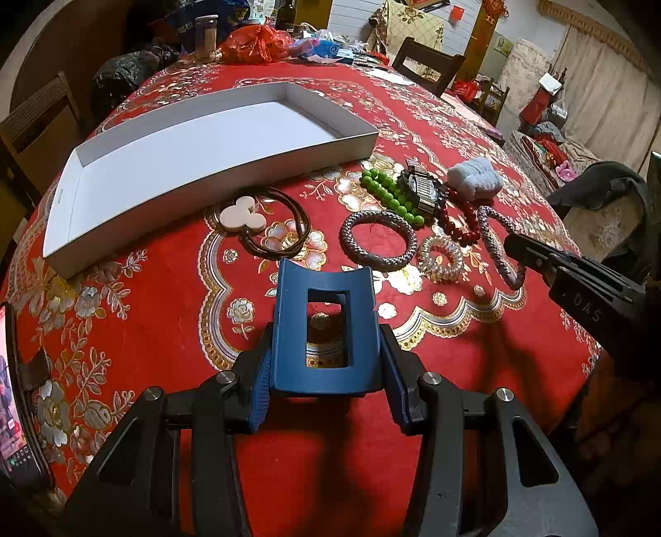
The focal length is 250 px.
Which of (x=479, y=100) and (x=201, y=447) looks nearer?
(x=201, y=447)

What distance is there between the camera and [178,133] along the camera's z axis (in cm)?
25.4

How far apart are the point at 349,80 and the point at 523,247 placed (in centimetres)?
56.9

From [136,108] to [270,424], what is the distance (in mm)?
558

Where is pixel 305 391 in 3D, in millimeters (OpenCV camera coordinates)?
(-8, 48, 92)

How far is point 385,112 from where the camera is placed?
38.1 cm

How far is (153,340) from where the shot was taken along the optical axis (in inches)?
4.94

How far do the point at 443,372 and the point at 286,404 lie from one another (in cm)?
10.0

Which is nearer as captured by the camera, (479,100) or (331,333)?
(331,333)

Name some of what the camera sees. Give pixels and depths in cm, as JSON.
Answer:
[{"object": "white box", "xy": [198, 165], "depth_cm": 21.8}, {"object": "fluffy pale blue scrunchie", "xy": [475, 178], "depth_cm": 23.8}, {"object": "table", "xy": [475, 351], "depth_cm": 15.5}]

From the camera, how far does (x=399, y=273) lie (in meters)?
0.18

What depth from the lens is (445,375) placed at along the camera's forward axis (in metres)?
0.14

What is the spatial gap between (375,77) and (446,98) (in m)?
2.02

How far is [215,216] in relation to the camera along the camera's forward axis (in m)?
0.19

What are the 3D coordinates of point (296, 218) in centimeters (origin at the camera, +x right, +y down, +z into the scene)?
(-2.4, -4.1, 19.6)

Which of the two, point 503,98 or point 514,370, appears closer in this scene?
point 514,370

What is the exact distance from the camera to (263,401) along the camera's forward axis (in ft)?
0.25

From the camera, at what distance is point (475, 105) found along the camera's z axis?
7.652 ft
